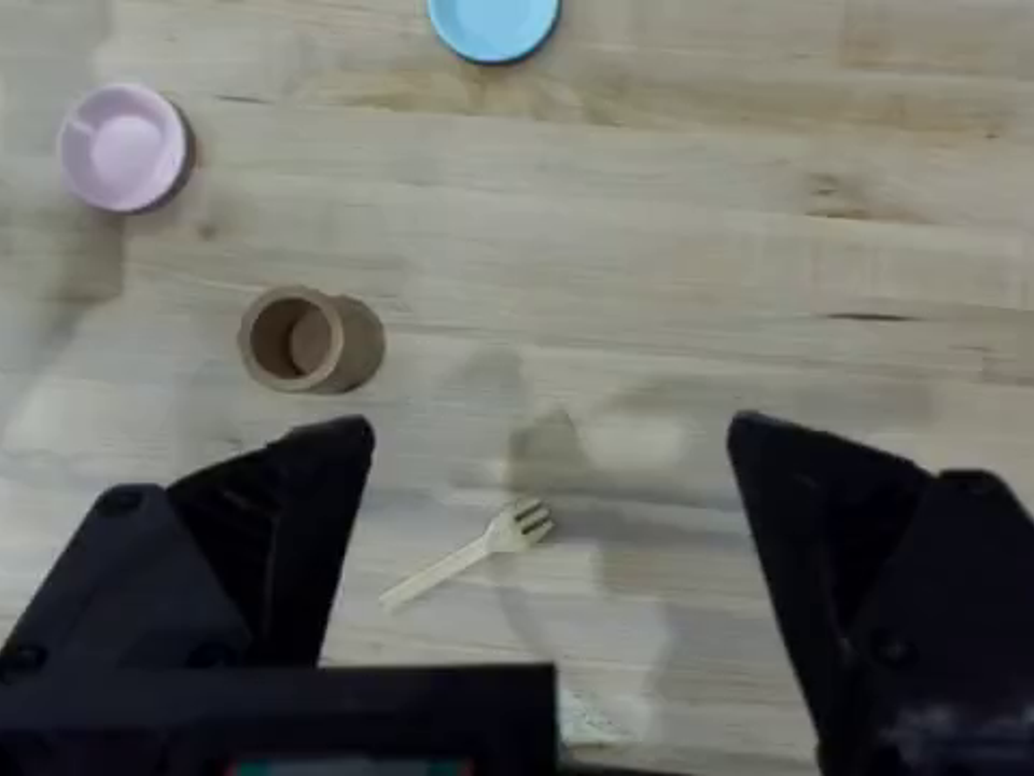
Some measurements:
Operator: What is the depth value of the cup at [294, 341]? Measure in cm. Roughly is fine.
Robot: 46 centimeters
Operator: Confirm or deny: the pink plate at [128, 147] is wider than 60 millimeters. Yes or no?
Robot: yes
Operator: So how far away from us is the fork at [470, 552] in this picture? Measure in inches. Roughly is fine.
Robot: 18 inches
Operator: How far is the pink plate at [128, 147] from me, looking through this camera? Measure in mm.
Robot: 485 millimeters
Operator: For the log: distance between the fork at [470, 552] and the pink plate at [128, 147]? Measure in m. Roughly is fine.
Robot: 0.33 meters
